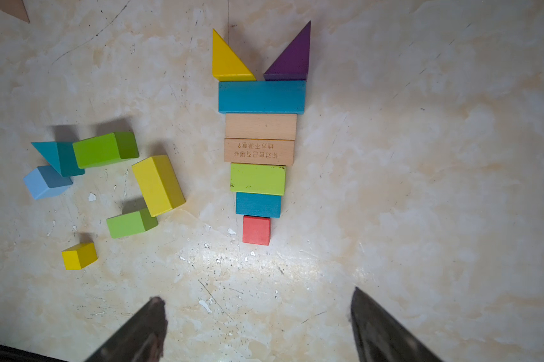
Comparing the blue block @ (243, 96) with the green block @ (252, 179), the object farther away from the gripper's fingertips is the blue block.
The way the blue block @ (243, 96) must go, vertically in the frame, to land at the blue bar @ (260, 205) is down.
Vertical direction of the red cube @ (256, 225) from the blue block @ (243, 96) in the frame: down
